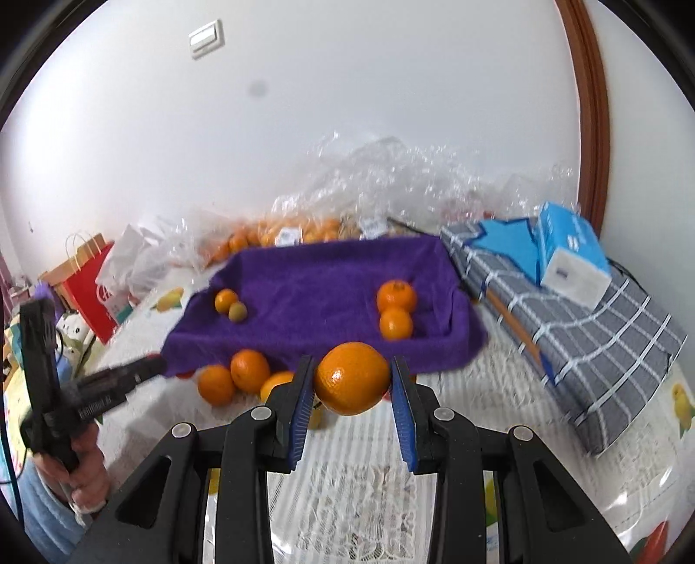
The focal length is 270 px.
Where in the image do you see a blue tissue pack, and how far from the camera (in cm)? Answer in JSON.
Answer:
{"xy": [569, 256], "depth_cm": 21.6}

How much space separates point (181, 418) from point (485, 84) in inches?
27.40

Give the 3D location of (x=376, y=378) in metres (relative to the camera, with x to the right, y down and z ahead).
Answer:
(0.010, 0.033, 0.103)

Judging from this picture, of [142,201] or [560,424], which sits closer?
[560,424]

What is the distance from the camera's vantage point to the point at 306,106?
1.377 feet

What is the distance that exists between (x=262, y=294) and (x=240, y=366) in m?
0.161

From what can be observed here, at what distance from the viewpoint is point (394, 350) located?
220mm

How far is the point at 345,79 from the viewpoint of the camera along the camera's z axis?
0.380 meters

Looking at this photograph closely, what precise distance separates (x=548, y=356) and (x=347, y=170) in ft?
1.477

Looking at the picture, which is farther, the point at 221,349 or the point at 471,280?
the point at 471,280

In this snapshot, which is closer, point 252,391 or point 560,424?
point 560,424

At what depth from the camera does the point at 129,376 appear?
0.540 ft

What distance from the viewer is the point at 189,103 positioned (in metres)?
0.409

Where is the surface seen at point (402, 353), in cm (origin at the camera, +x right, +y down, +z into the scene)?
(4.1, 4.9, 22.0)

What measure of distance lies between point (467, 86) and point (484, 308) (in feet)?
1.371

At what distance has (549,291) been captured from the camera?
0.818 feet

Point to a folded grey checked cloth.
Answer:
(586, 329)

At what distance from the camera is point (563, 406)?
0.159 m

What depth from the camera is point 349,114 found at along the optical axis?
1.391 ft
